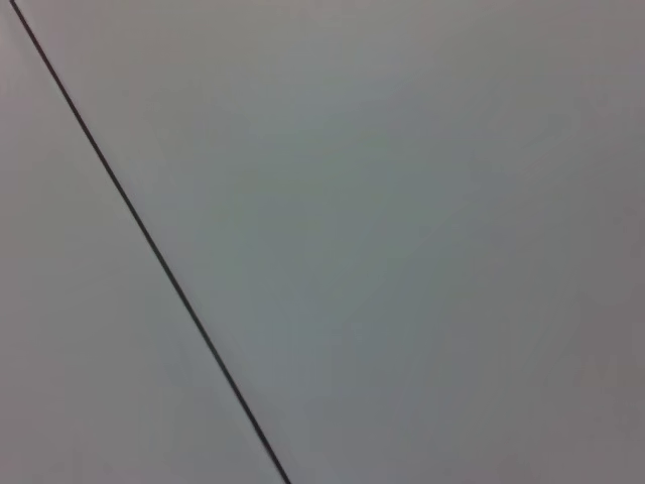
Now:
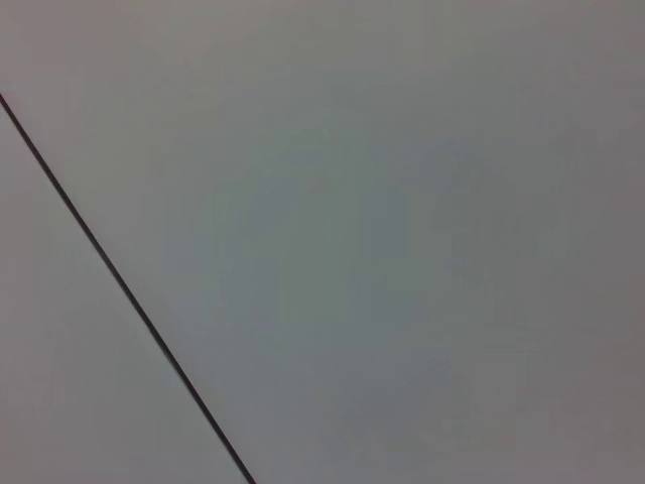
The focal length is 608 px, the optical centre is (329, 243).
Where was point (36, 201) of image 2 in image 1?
[161, 305]
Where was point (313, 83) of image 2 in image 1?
[410, 199]
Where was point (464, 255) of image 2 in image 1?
[560, 369]
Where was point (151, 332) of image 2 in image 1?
[258, 431]
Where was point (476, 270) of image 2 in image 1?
[573, 384]
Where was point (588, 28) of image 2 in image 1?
out of view
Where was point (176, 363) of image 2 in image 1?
[280, 463]
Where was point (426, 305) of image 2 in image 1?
[523, 417]
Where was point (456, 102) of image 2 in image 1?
[548, 217]
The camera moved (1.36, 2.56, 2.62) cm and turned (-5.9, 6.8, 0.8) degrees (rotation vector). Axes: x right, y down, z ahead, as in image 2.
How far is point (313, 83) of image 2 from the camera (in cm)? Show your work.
Match in image 1: (410, 199)
Lens distortion: small
Corrected for the turn = (410, 199) rotated by (5.9, -6.8, -0.8) degrees = (337, 135)
Shift in y = 135 - 83 = 52 px
Pixels from centre = 135 - 243 = -108 px
Depth = (focal length · move down - pixels from centre · move ahead) / shift = (608 · 2.56 - (-108) · 2.62) / 52 = (1556.48 - (-282.96)) / 52 = 1839.44 / 52 = 35.4 cm
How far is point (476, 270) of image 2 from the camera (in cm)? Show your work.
Match in image 1: (573, 384)
Lens distortion: small
Corrected for the turn = (573, 384) rotated by (5.9, -6.8, -0.8) degrees = (491, 312)
Shift in y = 312 - 270 = 42 px
Pixels from centre = 312 - 243 = 69 px
Depth = (focal length · move down - pixels from centre · move ahead) / shift = (608 · 2.56 - 69 · 2.62) / 42 = (1556.48 - 180.78) / 42 = 1375.7 / 42 = 32.8 cm
